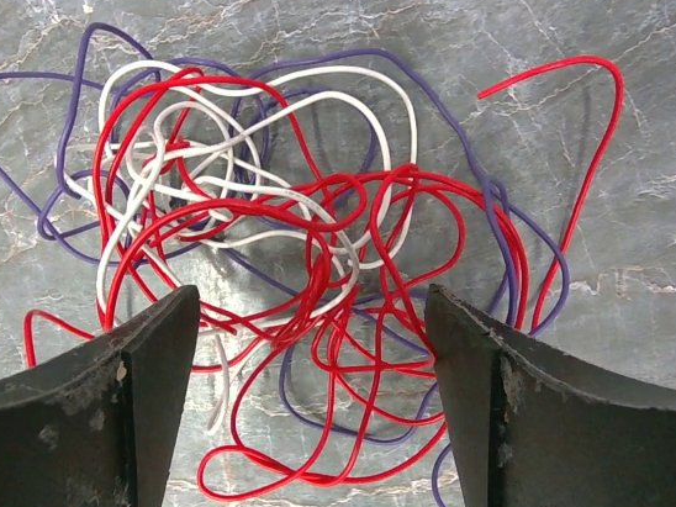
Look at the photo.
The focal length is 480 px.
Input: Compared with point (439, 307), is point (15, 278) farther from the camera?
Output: Yes
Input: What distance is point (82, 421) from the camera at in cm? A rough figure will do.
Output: About 7 centimetres
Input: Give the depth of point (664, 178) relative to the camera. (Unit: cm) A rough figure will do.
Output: About 16 centimetres
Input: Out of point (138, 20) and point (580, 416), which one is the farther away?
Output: Point (138, 20)
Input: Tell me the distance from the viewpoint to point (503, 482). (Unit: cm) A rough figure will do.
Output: About 9 centimetres
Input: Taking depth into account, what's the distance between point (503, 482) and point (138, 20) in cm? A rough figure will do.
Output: About 18 centimetres
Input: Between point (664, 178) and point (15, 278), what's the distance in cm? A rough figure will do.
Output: About 24 centimetres
